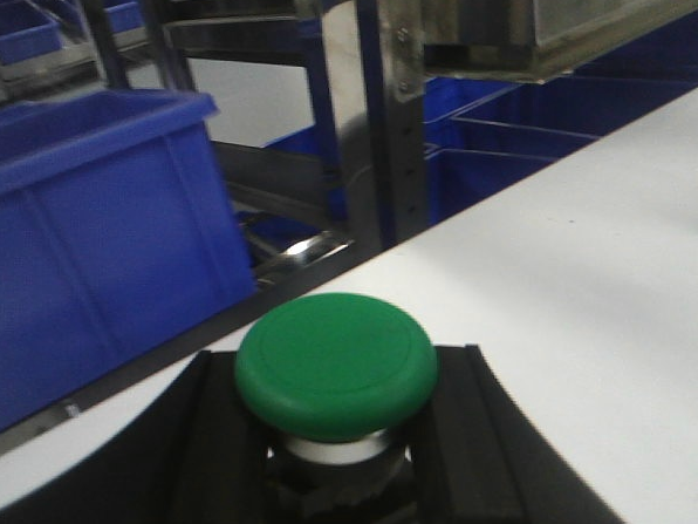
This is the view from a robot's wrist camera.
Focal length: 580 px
Question: ok so point (380, 508) and point (682, 509), which one is further away from the camera in this shot
Answer: Point (682, 509)

Question: Find a green button and give the pixel.
Answer: (335, 363)

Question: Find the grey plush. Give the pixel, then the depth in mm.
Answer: Not in frame

Question: Which is nearer in depth, point (196, 348) or point (563, 502)?
Answer: Point (563, 502)

